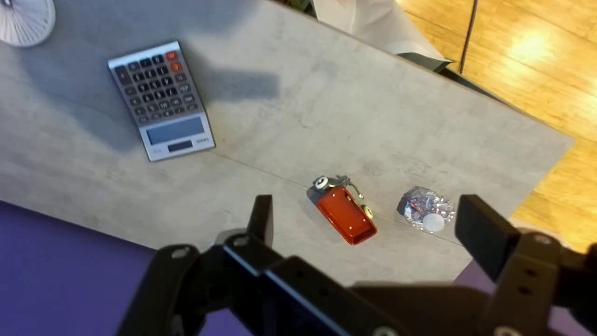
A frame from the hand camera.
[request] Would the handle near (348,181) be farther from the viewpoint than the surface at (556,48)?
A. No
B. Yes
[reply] A
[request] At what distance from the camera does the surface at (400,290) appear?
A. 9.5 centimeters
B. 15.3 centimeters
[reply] A
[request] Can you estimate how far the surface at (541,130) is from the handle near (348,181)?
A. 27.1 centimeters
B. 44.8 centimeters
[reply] A
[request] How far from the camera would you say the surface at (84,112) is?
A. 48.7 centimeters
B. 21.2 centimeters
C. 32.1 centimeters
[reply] A
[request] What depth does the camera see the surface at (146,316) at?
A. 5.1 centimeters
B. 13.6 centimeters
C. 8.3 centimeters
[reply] C
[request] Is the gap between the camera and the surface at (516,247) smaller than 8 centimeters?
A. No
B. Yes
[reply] A
